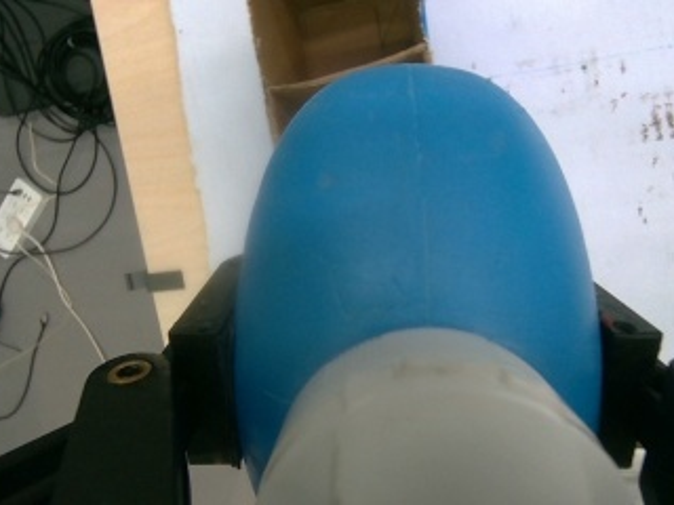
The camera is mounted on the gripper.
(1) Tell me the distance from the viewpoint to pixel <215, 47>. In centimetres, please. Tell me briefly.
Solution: The distance from the camera to pixel <215, 47> is 44.2 cm.
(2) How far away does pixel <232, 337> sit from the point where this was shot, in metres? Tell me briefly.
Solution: Relative to the camera, pixel <232, 337> sits at a depth of 0.079 m.
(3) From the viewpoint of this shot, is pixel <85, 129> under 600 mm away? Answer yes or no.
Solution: no
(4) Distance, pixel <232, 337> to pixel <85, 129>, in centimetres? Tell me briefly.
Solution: The 3D distance between pixel <232, 337> and pixel <85, 129> comes to 130.6 cm.
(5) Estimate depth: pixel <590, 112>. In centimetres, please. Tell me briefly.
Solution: Along the camera's viewing axis, pixel <590, 112> is 39.6 cm out.
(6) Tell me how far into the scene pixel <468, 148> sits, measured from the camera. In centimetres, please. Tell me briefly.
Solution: The range from the camera to pixel <468, 148> is 7.5 cm.
